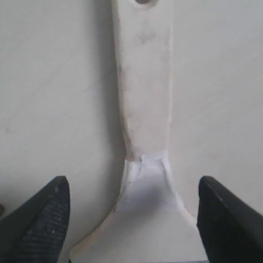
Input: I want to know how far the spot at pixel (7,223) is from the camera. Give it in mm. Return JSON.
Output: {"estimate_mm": 80}
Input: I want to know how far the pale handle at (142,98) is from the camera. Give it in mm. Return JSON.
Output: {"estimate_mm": 126}
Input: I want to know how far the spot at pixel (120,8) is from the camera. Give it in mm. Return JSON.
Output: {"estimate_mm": 113}
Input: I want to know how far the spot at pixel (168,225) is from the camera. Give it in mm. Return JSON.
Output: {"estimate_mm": 152}
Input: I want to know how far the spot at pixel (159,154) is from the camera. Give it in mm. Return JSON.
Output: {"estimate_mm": 137}
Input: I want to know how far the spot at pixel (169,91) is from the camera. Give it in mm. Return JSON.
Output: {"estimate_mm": 127}
